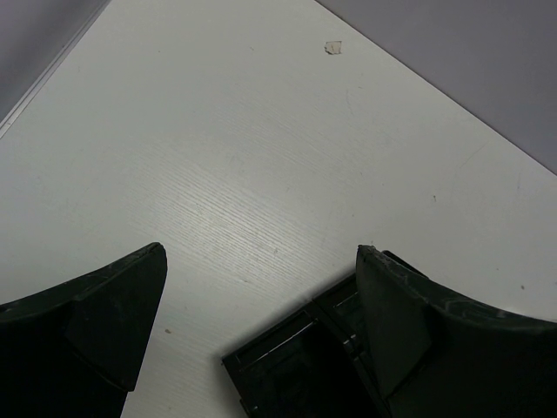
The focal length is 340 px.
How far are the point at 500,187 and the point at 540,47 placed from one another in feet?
0.690

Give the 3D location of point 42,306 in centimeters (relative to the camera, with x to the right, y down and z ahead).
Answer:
(-5.3, 2.2, 7.8)

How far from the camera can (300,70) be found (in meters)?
0.473

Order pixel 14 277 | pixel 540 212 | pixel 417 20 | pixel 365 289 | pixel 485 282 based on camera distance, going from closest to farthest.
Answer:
1. pixel 365 289
2. pixel 14 277
3. pixel 417 20
4. pixel 485 282
5. pixel 540 212

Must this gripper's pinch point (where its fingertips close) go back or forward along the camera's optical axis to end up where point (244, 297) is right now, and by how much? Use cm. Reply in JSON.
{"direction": "forward", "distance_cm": 25.5}

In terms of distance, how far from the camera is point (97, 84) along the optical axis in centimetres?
39.3

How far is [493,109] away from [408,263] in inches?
11.23

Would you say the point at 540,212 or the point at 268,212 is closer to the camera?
the point at 268,212

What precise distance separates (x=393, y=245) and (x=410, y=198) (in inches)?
2.94

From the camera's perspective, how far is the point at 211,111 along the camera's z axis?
0.428 m

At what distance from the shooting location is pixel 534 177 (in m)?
0.572

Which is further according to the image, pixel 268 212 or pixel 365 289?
pixel 268 212

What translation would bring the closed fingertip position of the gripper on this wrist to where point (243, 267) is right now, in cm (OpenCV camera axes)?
(-2.9, 5.0, 26.0)

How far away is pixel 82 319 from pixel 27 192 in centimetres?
34.7

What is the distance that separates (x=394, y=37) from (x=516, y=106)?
0.213m

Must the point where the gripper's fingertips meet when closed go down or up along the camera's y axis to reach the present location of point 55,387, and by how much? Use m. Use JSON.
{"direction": "down", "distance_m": 0.022}

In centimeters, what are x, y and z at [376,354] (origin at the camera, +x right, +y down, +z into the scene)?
(3.7, 5.0, 11.9)

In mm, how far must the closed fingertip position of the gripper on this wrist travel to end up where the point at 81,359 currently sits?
80

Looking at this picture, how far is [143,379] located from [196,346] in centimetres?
6.3

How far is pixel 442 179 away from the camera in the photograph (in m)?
0.515

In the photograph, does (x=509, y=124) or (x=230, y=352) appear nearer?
(x=230, y=352)

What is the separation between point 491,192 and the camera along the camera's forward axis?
540 mm

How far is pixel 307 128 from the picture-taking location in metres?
0.462

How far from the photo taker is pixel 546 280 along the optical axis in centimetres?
54.4

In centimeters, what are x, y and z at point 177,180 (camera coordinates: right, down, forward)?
(-11.1, -3.7, 40.3)

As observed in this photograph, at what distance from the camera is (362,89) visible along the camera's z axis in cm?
49.8

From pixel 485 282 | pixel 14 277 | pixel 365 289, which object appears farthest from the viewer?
pixel 485 282
